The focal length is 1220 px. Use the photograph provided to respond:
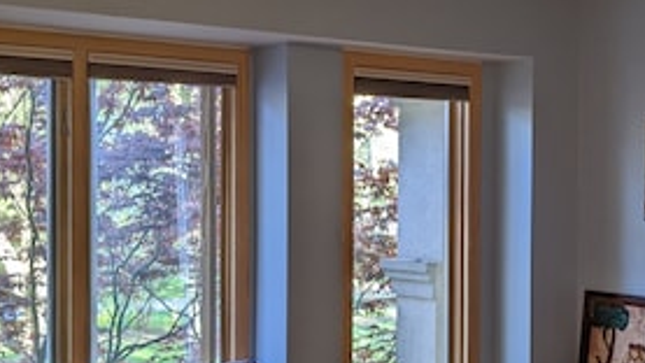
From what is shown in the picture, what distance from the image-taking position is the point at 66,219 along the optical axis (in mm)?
4756

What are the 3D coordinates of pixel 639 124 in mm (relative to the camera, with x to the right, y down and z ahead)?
(1385, -253, 5274)

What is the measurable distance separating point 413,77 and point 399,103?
0.13 metres

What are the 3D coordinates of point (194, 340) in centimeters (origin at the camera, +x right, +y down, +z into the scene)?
(-52, 66, 508)

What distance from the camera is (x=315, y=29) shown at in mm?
4814

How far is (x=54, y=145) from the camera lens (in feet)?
15.6

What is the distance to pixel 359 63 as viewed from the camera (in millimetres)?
5219

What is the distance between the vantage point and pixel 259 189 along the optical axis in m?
5.12

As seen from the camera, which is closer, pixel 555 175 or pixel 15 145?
pixel 15 145

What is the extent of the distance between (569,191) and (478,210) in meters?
0.43

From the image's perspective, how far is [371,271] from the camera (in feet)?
17.5

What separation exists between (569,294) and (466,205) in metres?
0.63

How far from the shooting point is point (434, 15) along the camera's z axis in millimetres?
5101

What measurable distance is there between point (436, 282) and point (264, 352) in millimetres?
921

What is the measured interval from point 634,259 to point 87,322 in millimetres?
2336

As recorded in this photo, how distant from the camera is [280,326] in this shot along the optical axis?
16.3 ft

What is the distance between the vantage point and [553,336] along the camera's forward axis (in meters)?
5.50

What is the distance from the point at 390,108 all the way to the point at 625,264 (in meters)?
1.25

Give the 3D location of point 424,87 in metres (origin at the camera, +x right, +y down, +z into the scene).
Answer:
(0.45, -0.42, 5.42)
